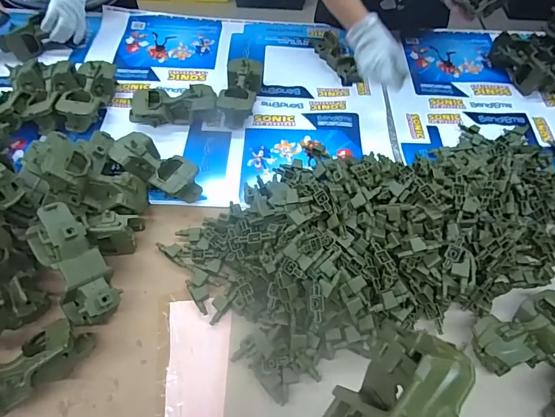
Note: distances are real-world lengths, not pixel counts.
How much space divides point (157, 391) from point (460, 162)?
63.2 centimetres

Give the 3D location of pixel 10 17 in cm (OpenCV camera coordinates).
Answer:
(-59.8, -42.7, 86.2)

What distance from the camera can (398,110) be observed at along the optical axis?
86.4 centimetres

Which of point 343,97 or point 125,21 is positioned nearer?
point 343,97

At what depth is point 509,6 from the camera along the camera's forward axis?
194.3 centimetres

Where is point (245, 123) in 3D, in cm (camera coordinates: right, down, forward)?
(-6.9, -18.1, 82.0)

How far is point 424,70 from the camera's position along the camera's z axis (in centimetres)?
92.9

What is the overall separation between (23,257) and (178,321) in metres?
0.26

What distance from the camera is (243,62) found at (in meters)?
0.82

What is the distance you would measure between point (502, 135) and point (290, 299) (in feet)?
1.90

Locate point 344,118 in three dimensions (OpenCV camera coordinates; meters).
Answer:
(0.147, -0.198, 0.844)

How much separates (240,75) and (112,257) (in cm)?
45.0

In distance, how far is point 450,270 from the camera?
589mm

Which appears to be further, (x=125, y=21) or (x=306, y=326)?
(x=125, y=21)

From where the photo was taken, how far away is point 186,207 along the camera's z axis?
724 millimetres

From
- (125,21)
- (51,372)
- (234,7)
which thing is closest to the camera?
(51,372)

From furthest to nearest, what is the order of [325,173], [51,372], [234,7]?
[234,7], [325,173], [51,372]

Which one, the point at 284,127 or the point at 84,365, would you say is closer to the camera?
the point at 84,365

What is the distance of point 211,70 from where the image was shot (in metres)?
0.92

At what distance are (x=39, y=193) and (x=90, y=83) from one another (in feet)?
0.88

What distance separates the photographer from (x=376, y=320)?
0.59m

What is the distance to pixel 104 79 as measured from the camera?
811 mm

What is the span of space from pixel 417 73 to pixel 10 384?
3.222ft
